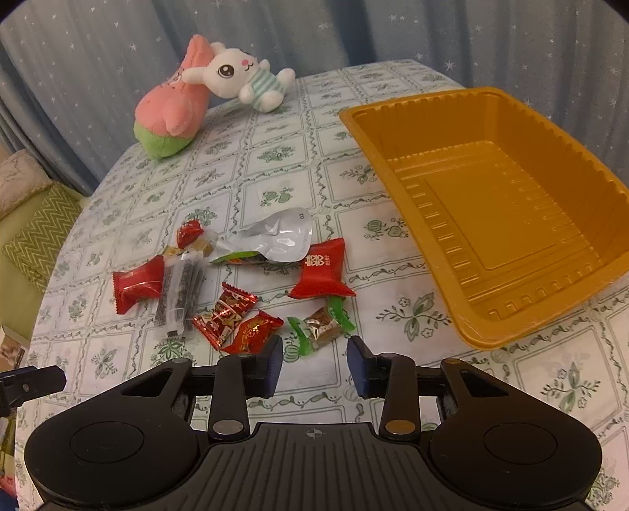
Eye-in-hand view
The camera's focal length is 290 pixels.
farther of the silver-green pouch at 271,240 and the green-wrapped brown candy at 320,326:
the silver-green pouch
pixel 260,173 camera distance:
35.3 centimeters
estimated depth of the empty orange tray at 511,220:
22.3 centimeters
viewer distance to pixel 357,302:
21.9 centimeters
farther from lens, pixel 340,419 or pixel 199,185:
pixel 199,185
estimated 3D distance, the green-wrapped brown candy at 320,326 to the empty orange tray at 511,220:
19.7 centimeters
